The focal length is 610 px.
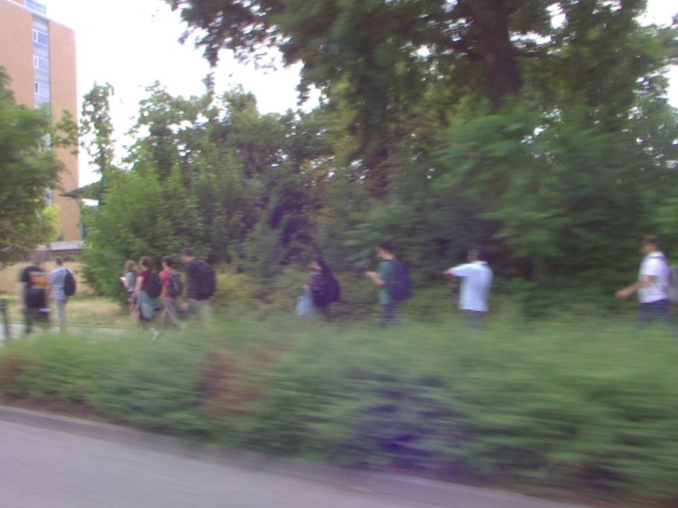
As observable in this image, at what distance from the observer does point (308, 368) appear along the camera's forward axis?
17.3 feet

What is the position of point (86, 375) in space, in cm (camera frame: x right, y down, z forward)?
(-265, 123, 630)

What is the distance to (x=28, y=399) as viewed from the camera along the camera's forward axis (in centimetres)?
700

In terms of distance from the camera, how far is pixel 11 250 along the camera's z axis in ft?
90.5

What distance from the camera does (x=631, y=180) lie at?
1044 cm

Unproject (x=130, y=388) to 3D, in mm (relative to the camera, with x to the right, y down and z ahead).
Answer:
(-2060, 1275, 5935)

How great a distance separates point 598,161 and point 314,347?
7.50 m

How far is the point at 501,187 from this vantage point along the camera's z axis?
10408mm

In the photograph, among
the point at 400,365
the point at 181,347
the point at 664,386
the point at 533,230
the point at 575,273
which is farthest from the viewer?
the point at 575,273

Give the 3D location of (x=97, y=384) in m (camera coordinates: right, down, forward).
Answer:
(-2.48, 1.29, 6.15)

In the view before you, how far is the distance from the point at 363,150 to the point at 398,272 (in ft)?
25.3

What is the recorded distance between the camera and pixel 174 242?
61.7 ft

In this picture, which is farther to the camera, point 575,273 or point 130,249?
point 130,249

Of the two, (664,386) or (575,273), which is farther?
(575,273)

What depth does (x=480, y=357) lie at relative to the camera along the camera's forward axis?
4782 mm

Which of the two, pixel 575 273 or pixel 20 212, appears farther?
pixel 20 212

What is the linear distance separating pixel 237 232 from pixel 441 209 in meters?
10.7

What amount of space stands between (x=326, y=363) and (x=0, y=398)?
4539 mm

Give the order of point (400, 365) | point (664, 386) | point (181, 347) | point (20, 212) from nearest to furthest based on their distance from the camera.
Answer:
point (664, 386), point (400, 365), point (181, 347), point (20, 212)

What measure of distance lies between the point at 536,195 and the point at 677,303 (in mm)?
3640

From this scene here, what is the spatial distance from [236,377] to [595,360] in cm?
287

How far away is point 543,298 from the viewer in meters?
10.3

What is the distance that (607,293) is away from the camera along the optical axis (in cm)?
1029
